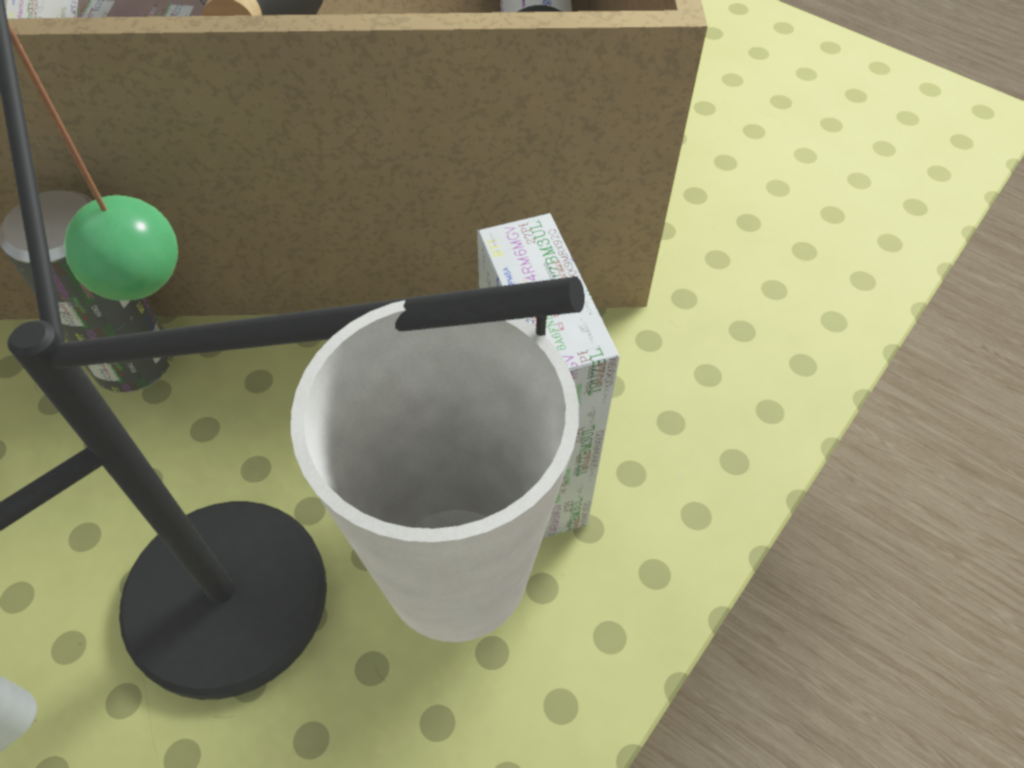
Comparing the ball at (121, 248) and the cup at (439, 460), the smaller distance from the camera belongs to the cup.
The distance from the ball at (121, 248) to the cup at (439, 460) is 23.5 cm.
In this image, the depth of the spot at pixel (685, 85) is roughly 45.8 cm.
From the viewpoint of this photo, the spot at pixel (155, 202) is 51.6 cm away.
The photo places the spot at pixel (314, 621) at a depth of 47.6 cm.
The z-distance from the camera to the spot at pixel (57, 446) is 54.8 cm.
